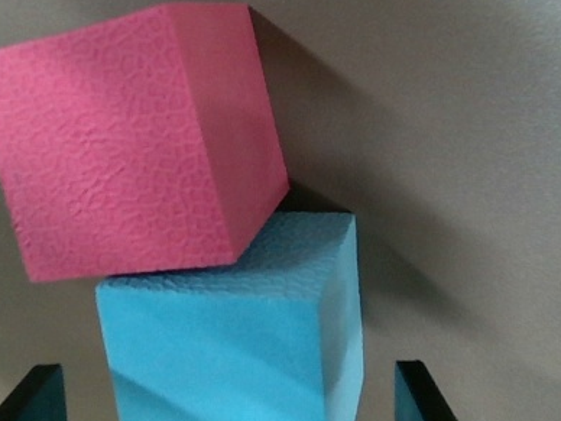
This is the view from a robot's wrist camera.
Question: To bring the blue block at (237, 360) toward the pink block at (127, 128), should the gripper drag it leftward in the image?
1. no
2. yes
Answer: 2. yes

Question: On a slide of this picture viewed from its reverse side, which way from the pink block at (127, 128) is the blue block at (237, 360), left or right?
1. right
2. left
Answer: 2. left

